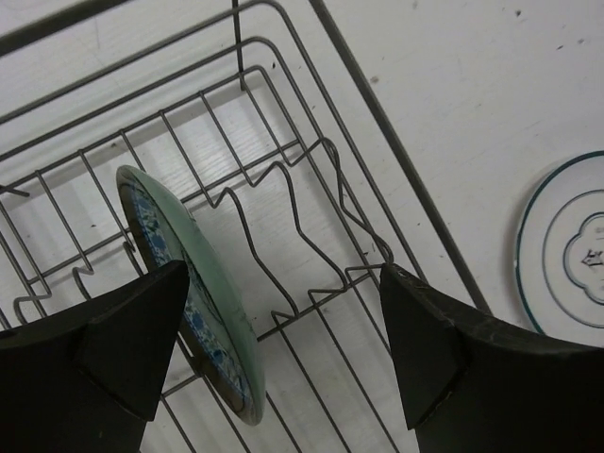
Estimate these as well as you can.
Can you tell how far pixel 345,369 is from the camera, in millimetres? 285
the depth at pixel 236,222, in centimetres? 27.6
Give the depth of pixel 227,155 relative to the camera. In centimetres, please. 27.6
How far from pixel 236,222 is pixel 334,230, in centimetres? 7.5
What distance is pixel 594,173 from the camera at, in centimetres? 31.4
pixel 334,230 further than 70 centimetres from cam No
